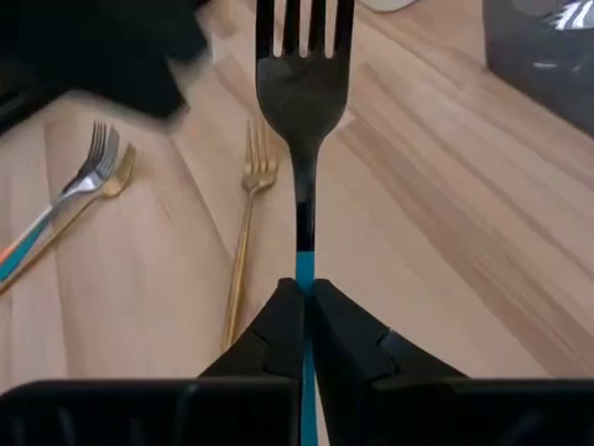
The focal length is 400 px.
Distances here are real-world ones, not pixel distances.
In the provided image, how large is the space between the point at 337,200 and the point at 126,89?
7.25 inches

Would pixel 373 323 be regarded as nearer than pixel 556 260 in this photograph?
Yes

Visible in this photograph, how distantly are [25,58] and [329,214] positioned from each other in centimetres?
19.8

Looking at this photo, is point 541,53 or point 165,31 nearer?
point 165,31

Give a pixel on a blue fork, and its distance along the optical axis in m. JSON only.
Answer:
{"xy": [302, 88], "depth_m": 0.107}

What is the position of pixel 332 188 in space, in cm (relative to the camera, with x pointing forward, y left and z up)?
(28.4, -2.4, 2.4)

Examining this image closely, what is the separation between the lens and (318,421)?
0.205 m

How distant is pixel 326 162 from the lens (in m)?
0.298

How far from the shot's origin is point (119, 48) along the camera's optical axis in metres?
0.086

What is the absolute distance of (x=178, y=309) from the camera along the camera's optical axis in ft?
0.880

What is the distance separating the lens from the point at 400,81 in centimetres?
31.9

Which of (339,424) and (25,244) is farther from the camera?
(25,244)

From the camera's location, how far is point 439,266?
232mm

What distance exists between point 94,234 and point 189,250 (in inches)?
4.05

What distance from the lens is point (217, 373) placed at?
58 millimetres

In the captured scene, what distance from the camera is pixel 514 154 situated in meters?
0.256

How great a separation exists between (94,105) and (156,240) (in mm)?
236

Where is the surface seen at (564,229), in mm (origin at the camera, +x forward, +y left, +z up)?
(223, -144, -4)
